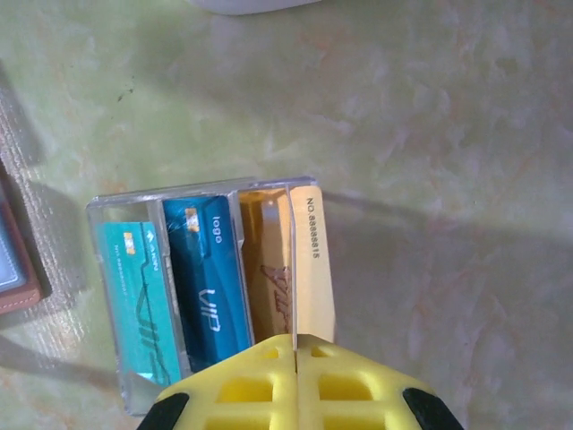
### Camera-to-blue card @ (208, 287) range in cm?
approx. 16.2 centimetres

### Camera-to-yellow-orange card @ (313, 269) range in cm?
approx. 14.4 centimetres

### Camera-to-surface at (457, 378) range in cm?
approx. 22.9 centimetres

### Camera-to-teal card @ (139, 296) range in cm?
approx. 17.4 centimetres

